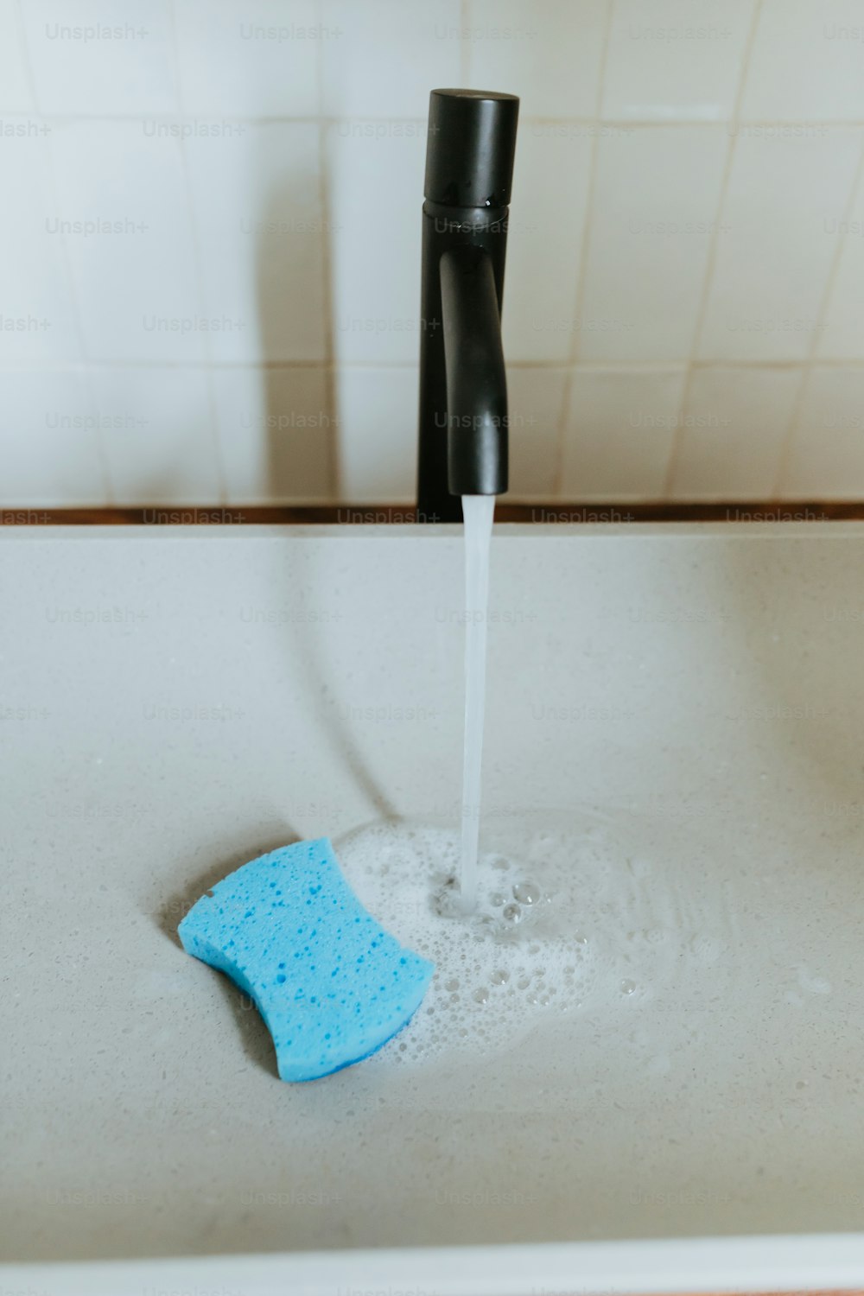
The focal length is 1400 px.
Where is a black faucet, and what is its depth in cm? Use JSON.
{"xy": [464, 300], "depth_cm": 61.8}
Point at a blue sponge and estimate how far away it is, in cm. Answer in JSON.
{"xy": [308, 959], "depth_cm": 62.2}
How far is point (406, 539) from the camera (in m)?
0.737
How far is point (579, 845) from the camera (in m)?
0.700
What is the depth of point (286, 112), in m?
0.739
